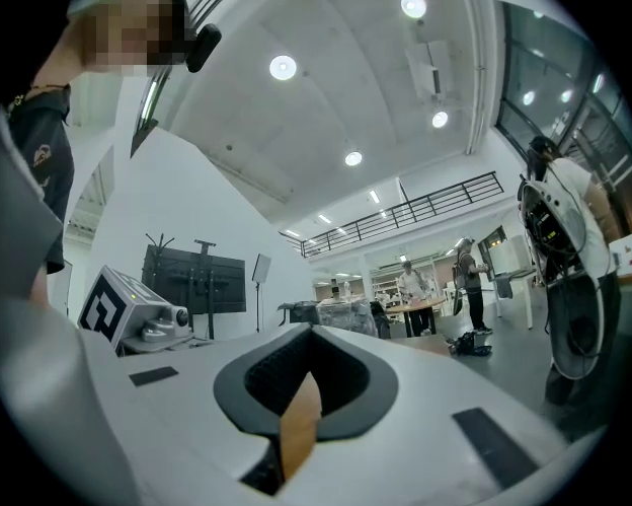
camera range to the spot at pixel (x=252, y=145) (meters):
4.0
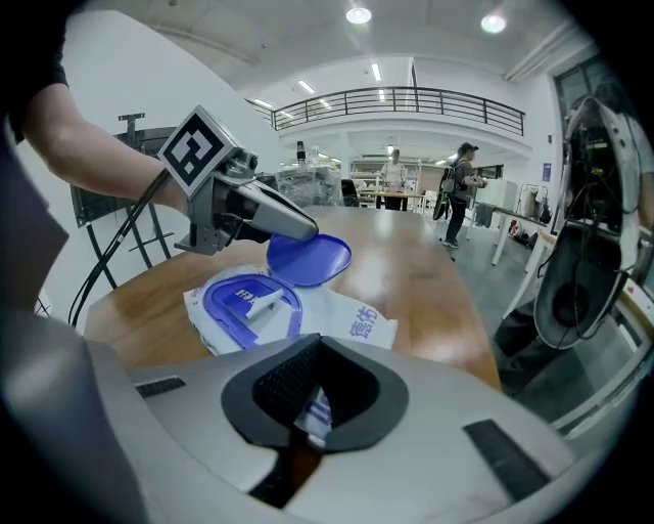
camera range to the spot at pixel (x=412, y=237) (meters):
0.4
